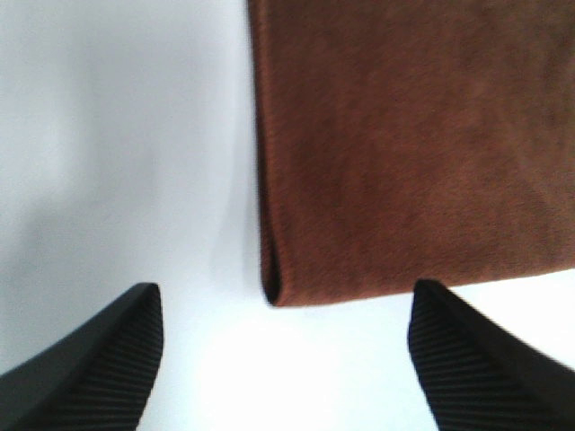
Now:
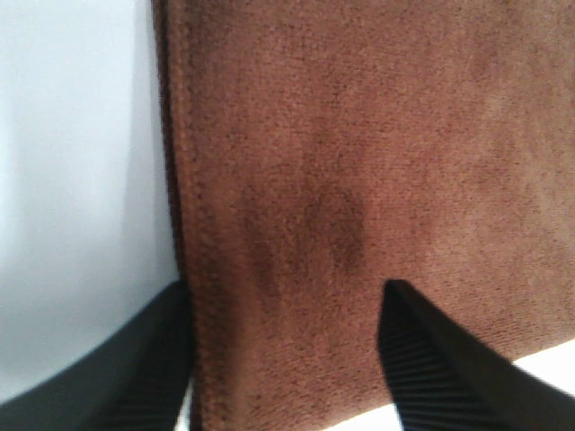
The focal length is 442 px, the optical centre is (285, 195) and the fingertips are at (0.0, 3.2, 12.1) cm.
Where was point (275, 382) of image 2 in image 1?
[324, 260]
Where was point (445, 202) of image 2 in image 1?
[443, 155]
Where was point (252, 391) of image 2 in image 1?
[310, 262]
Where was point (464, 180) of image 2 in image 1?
[458, 141]
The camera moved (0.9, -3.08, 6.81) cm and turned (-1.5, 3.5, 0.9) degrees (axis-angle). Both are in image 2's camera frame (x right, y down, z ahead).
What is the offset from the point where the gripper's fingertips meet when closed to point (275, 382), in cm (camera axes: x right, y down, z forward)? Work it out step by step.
Same point in image 1: (324, 260)
Lens distortion: small
Corrected for the turn = (324, 260) rotated by (1.5, -3.5, -0.9) degrees = (298, 248)
Parallax in y = 248 − 382 = -134 px
Pixels from centre = 248 − 195 = 53 px
Depth = (focal length × move down − pixels from centre × move ahead) / parallax = (442 × (-3.08) − 53 × 6.81) / (-134) = (-1361.36 − 360.93) / (-134) = -1722.29 / (-134) = 12.9 cm
Right of the camera = (x − centre x) × depth / focal length = (275 − 285) × 12.9 / 442 = -0.3 cm
Down from the camera = (y − centre y) × depth / focal length = (382 − 195) × 12.9 / 442 = 5.5 cm
Offset = (right, down, depth) − fingertips = (-0.3, 5.5, 12.9) − (0.0, 3.2, 12.1) = (-0.3, 2.3, 0.8) cm
Is that point where the fingertips would close? no
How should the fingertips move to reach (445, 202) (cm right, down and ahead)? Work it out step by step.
Same point in image 1: (443, 155)
Lens distortion: small
Corrected for the turn = (443, 155) rotated by (1.5, -3.5, -0.9) degrees = (413, 142)
Parallax in y = 142 − 202 = -60 px
Pixels from centre = 142 − 195 = -53 px
Depth = (focal length × move down − pixels from centre × move ahead) / parallax = (442 × (-3.08) − (-53) × 6.81) / (-60) = (-1361.36 − (-360.93)) / (-60) = -1000.43 / (-60) = 16.7 cm
Right of the camera = (x − centre x) × depth / focal length = (445 − 285) × 16.7 / 442 = 6.0 cm
Down from the camera = (y − centre y) × depth / focal length = (202 − 195) × 16.7 / 442 = 0.3 cm
Offset = (right, down, depth) − fingertips = (6.0, 0.3, 16.7) − (0.0, 3.2, 12.1) = (6.0, -2.9, 4.6) cm
Is that point where the fingertips would close? no
